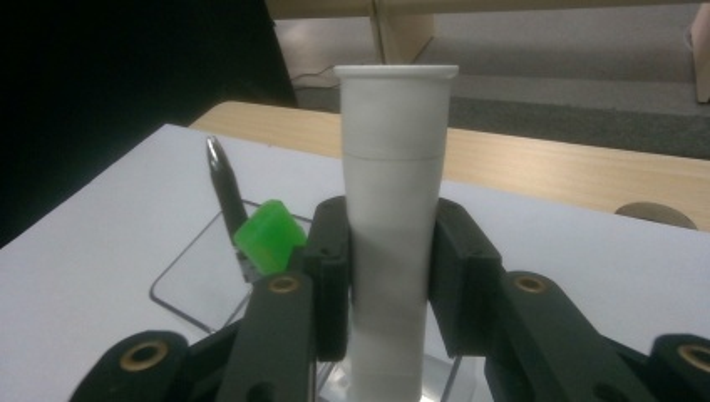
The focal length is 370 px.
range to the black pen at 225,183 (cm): 17.3
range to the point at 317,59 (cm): 223.3
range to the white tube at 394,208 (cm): 7.9
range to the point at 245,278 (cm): 18.9
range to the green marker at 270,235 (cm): 14.3
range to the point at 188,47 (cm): 117.1
